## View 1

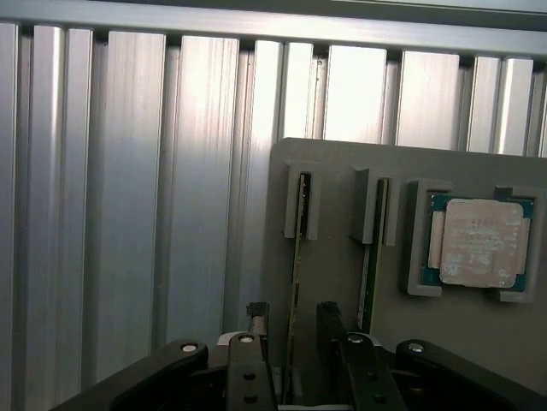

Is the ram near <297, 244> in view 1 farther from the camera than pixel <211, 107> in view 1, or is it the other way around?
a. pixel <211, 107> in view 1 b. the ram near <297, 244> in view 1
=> a
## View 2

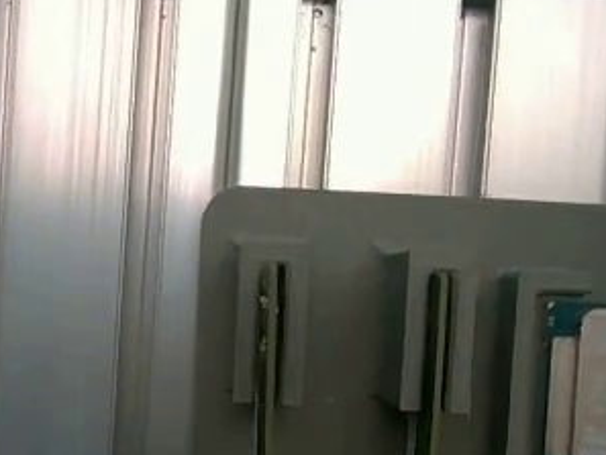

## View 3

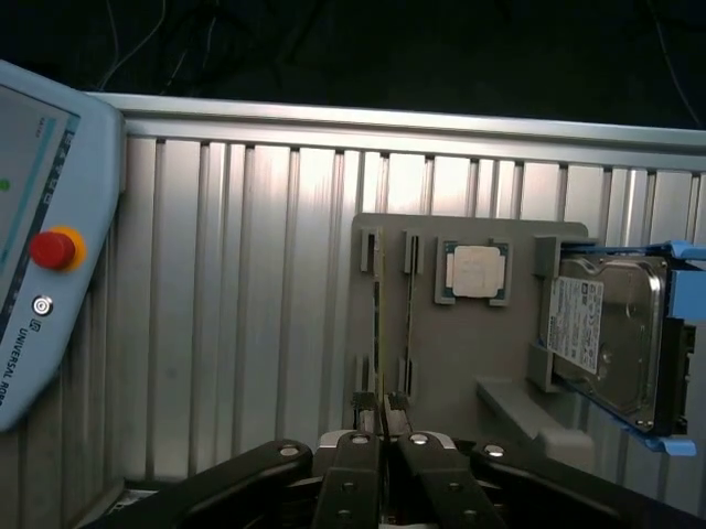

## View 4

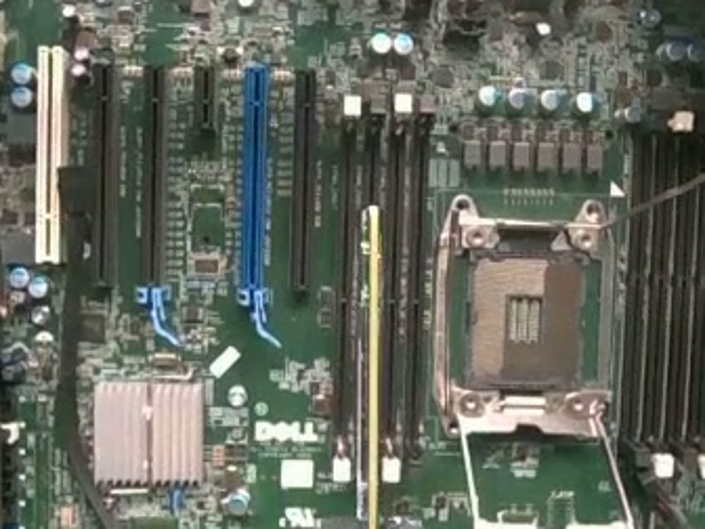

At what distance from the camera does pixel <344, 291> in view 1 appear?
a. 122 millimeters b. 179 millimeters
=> b
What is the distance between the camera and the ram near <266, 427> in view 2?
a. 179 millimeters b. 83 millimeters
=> a
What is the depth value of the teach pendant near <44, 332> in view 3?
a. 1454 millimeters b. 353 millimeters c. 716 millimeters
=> b
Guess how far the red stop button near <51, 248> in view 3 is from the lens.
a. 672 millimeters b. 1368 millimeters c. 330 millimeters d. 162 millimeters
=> c
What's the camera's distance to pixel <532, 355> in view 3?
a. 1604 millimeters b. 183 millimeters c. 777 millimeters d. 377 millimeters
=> d
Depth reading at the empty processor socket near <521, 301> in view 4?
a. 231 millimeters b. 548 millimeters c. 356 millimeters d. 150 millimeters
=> c
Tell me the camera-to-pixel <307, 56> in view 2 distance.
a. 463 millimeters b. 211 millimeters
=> b
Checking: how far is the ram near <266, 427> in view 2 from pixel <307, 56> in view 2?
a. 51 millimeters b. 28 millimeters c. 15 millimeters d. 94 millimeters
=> d
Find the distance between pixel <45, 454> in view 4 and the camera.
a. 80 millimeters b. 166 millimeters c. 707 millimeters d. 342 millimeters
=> d
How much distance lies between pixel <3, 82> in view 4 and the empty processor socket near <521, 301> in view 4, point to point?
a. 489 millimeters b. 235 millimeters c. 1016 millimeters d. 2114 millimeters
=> b
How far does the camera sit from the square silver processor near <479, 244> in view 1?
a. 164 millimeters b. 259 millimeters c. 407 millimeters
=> a
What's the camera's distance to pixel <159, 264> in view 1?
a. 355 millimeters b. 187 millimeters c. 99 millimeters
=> b
